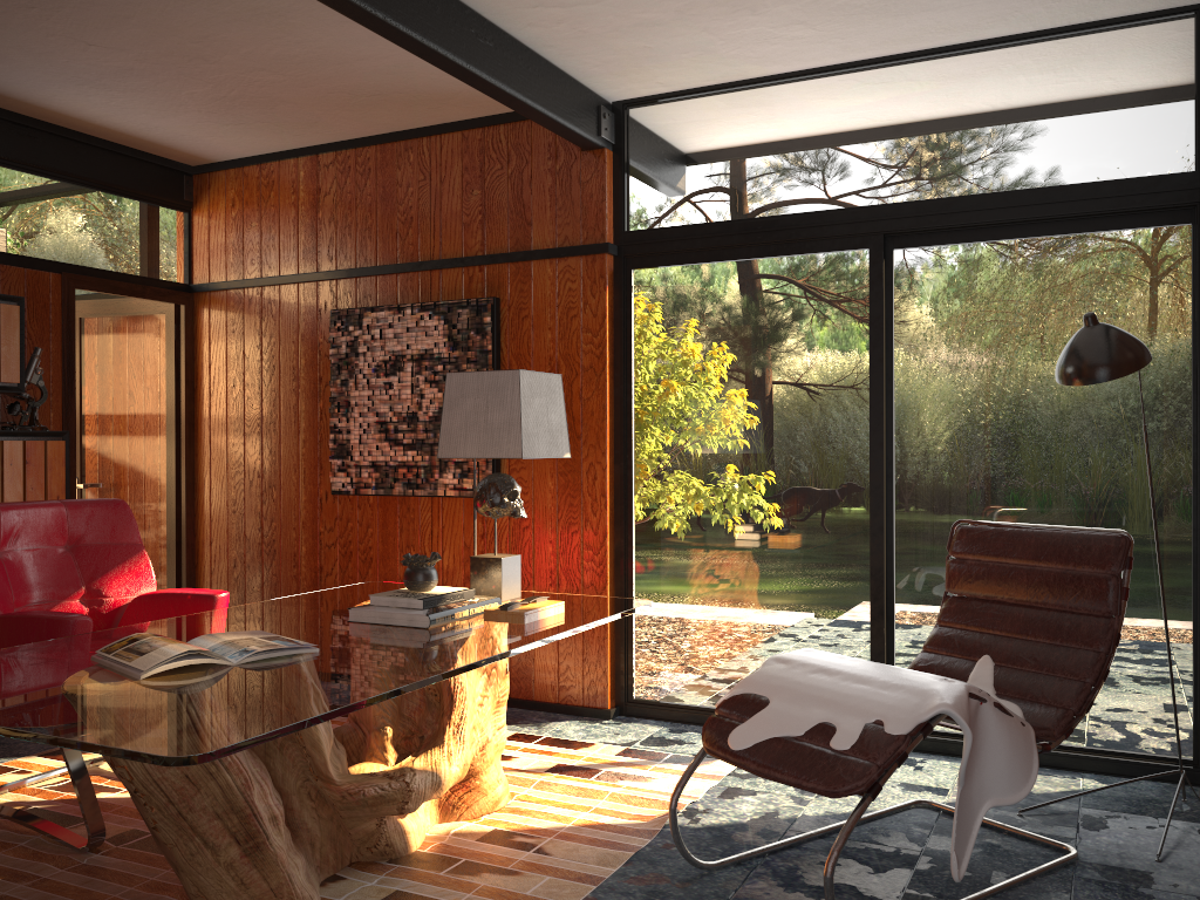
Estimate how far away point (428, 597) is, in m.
3.03
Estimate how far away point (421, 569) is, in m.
3.01
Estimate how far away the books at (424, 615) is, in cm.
303.8
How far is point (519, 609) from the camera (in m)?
2.99
